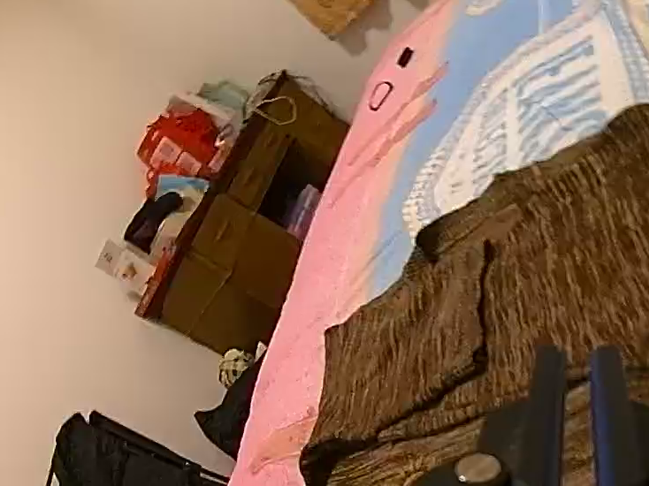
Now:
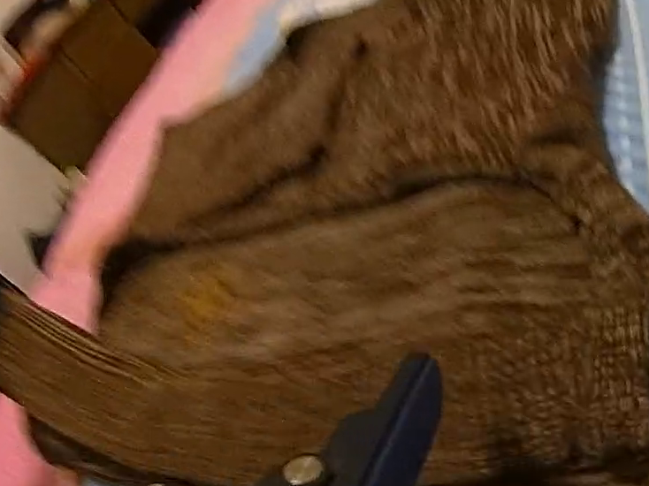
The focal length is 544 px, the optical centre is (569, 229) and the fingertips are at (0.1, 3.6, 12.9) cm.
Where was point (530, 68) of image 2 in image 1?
[634, 268]
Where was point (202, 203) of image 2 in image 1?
[388, 404]
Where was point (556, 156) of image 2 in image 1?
out of view
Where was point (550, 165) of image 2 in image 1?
out of view
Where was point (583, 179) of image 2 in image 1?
out of view
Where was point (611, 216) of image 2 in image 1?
out of view
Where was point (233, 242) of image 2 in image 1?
[426, 438]
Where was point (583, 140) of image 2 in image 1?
out of view
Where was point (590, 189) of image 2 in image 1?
out of view
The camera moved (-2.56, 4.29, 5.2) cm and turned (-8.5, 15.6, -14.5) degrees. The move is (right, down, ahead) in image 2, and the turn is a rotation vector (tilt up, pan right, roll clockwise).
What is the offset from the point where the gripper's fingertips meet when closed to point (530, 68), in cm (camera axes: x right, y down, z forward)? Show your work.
Same point in image 1: (634, 268)
Lens distortion: small
With the camera's turn undone = (634, 268) rotated by (8.5, -15.6, 14.5) degrees = (485, 184)
Parallax in y = 184 - 68 = 116 px
Pixels from centre = 184 - 229 = -45 px
Depth = (focal length × move down - pixels from centre × move ahead) / parallax = (544 × 4.29 - (-45) × 5.2) / 116 = (2333.76 - (-234)) / 116 = 2567.76 / 116 = 22.1 cm
Right of the camera ≈ -1.6 cm
Down from the camera ≈ -6.8 cm
From the fingertips = (right, down, depth) - fingertips = (-1.6, -6.8, 22.1) - (0.1, 3.6, 12.9) = (-1.7, -10.4, 9.2) cm
If I closed now, would that point be between the fingertips? no
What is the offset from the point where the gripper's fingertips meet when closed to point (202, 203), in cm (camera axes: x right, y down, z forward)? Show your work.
Same point in image 1: (388, 404)
Lens distortion: too large to triangulate
Depth by eye ≈ 27.2 cm
Right of the camera ≈ -22.1 cm
Down from the camera ≈ -1.5 cm
From the fingertips = (right, down, depth) - fingertips = (-22.1, -1.5, 27.2) - (0.1, 3.6, 12.9) = (-22.2, -5.1, 14.3) cm
If I closed now, would that point be between the fingertips? no
